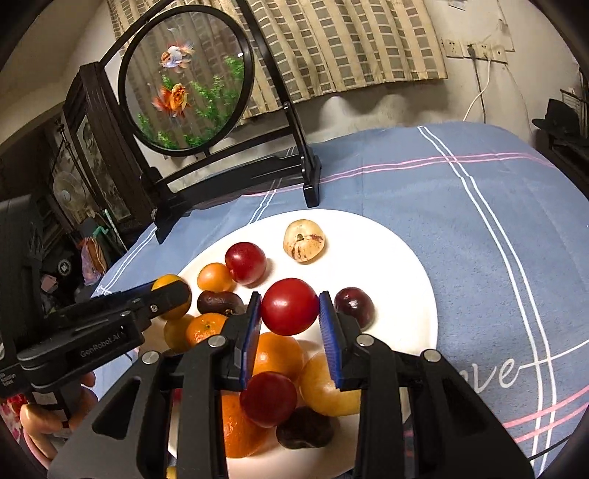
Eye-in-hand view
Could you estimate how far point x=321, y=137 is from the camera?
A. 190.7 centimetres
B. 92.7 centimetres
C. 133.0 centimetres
B.

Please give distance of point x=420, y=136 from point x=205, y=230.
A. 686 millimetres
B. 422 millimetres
B.

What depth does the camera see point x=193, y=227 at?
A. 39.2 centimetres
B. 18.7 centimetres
A.

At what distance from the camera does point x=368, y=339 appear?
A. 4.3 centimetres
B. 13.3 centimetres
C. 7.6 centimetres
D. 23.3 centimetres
C.

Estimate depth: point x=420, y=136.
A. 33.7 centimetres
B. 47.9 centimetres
A.

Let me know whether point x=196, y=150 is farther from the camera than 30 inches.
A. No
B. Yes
A.

